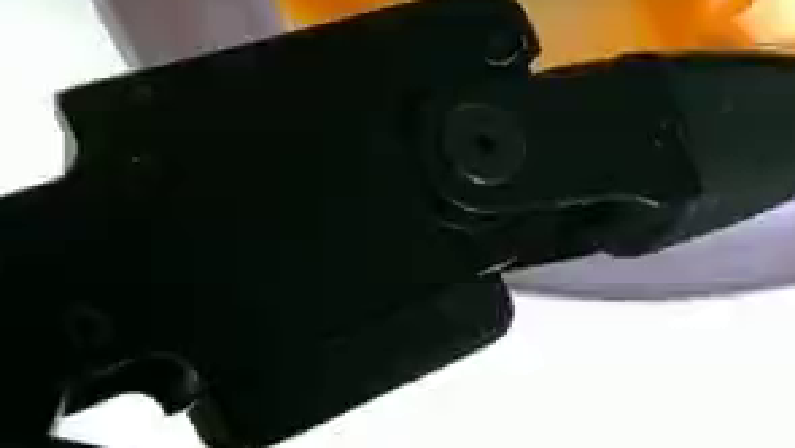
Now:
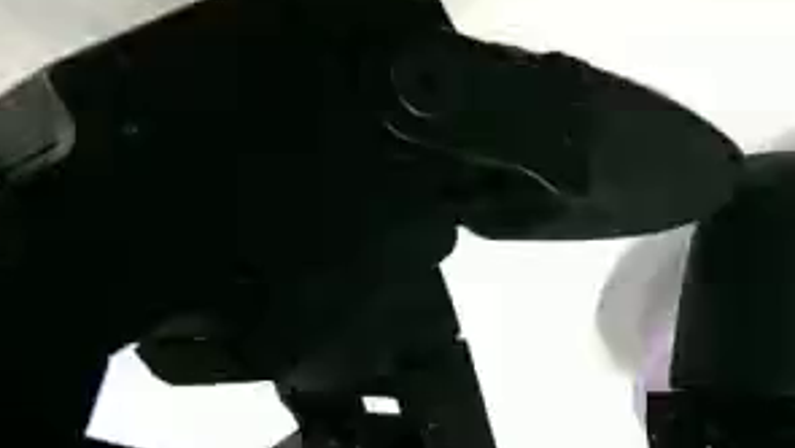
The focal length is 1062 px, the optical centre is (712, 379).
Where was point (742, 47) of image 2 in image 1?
out of view
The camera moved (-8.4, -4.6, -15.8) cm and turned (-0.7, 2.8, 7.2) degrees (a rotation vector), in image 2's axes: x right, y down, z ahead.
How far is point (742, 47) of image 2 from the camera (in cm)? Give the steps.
Same point in image 1: out of view, so can't triangulate
Estimated depth: about 23.2 cm
